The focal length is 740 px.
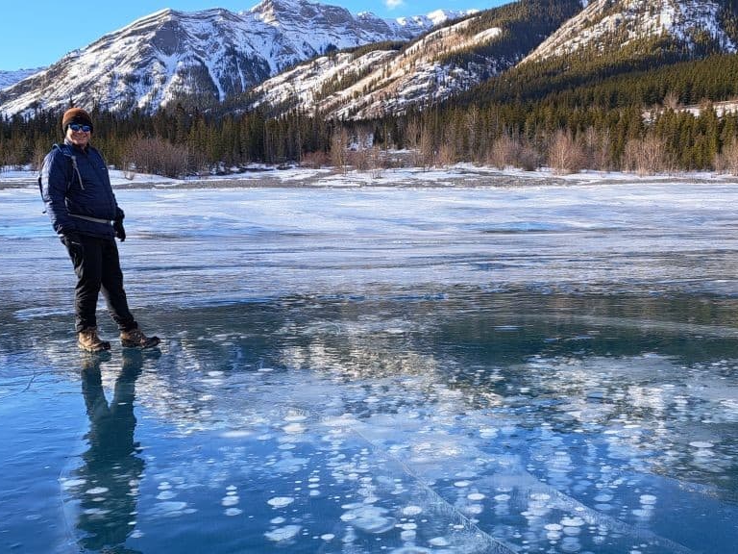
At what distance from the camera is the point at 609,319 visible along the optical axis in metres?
6.34

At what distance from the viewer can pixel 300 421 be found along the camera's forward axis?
151 inches

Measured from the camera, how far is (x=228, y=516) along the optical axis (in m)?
2.78

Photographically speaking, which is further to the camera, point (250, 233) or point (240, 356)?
point (250, 233)

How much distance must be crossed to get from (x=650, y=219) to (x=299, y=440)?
16924mm

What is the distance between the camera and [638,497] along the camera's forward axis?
8.82 feet

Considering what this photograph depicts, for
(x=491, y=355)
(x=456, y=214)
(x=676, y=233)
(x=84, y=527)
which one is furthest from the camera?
(x=456, y=214)

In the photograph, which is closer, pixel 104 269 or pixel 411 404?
pixel 411 404

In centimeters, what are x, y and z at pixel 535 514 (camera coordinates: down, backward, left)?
(85, -262, -60)

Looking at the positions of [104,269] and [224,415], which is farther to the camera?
[104,269]

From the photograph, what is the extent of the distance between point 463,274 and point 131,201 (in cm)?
2021

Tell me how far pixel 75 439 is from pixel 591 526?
8.20ft

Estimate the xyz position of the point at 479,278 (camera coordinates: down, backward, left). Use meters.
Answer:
(0.02, -9.17, -1.37)

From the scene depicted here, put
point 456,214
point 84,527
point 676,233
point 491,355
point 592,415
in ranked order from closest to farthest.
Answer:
1. point 84,527
2. point 592,415
3. point 491,355
4. point 676,233
5. point 456,214

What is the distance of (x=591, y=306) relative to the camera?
7046 millimetres

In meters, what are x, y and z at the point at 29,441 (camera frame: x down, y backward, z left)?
(0.77, -3.73, 1.58)

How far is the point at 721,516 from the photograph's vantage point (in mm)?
2509

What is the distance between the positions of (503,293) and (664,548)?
565 centimetres

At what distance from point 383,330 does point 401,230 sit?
10827mm

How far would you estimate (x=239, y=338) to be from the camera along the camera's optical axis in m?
6.07

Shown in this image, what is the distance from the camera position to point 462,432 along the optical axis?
3.54 meters

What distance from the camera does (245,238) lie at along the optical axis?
1562cm

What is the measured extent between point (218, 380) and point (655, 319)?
147 inches
